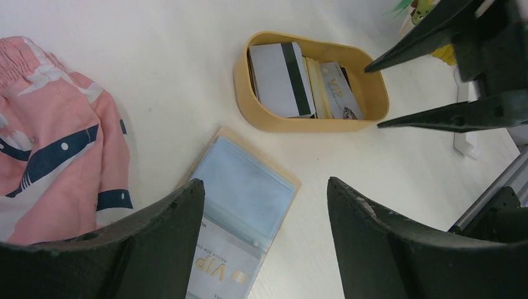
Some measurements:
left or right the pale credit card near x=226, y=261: left
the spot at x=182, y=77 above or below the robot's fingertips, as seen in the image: above
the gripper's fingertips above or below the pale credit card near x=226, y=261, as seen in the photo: above
